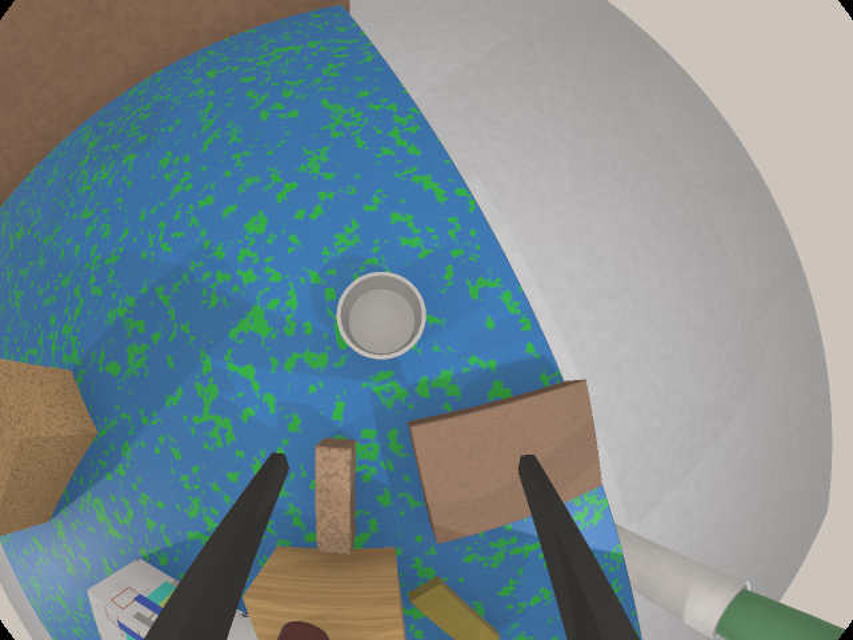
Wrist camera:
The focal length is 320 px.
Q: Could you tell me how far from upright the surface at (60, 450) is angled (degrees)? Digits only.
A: 0
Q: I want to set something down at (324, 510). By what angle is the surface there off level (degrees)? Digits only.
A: 0
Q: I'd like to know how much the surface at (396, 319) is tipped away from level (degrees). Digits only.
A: 0
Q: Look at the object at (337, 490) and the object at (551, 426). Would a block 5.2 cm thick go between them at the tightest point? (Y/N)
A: N
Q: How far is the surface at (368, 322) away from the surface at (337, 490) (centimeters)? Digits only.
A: 9.8
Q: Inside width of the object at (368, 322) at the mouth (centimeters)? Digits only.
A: 4.5
